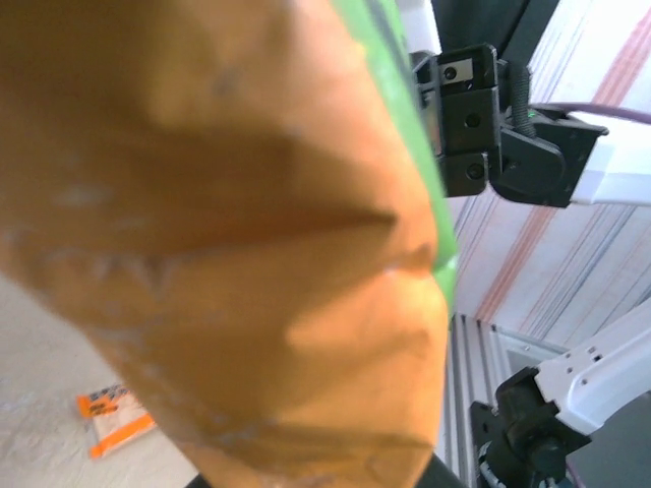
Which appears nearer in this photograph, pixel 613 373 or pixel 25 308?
pixel 613 373

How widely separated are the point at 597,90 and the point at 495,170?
1.448ft

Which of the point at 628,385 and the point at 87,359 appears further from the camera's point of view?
the point at 87,359

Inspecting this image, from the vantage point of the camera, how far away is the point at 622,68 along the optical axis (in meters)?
0.49

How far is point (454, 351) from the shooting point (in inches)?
26.81

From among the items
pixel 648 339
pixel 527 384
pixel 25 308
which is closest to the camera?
pixel 648 339

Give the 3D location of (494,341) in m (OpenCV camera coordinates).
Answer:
(0.316, 0.182, 0.719)

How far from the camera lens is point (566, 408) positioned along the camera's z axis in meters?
0.39

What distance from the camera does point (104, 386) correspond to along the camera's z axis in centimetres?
47.0

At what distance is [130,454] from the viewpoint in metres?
0.41

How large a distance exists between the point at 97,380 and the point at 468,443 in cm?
48.2

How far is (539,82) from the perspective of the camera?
20.35 inches

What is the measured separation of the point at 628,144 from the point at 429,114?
6.76 inches

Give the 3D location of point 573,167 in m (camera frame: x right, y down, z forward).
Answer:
(0.166, -0.049, 0.258)

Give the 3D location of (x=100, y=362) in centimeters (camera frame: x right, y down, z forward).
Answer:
(-28.0, 15.3, 49.7)

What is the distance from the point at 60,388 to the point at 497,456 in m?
0.52

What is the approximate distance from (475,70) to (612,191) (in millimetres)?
162

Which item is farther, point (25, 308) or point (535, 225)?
point (535, 225)

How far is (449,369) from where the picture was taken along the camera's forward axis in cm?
64.3

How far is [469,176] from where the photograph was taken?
0.607ft

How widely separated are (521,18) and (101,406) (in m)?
0.64

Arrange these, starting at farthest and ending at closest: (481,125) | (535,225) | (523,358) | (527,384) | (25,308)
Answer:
1. (523,358)
2. (535,225)
3. (25,308)
4. (527,384)
5. (481,125)

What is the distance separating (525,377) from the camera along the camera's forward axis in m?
0.44
